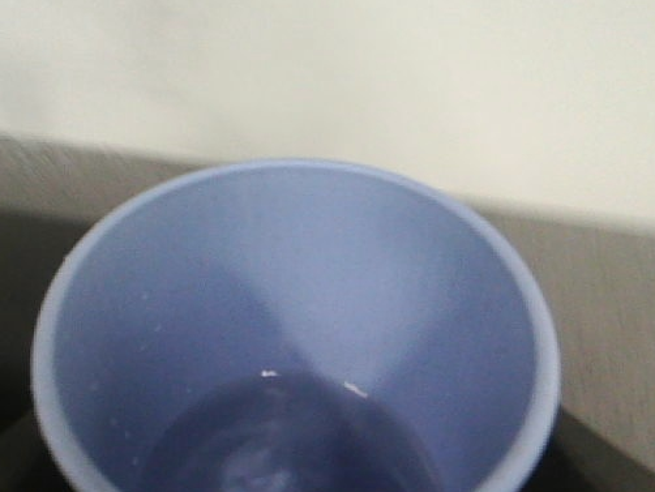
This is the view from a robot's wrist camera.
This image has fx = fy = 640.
- The spot at pixel (158,358) is how far from the camera?
- 4.4 in
- How long would a straight line from the spot at pixel (7,18) to the spot at pixel (325,46) be?
- 8.1 in
- Estimate how far from the lens the spot at pixel (420,240) is.
- 4.3 in
- Estimate the camera's range to the spot at pixel (585,269).
- 15.2 in
- So how far away from us is the spot at pixel (24,90) in this picture?
- 16.9 in
- If I'm looking through this camera, how far away is the spot at pixel (325,46)?
- 15.6 in
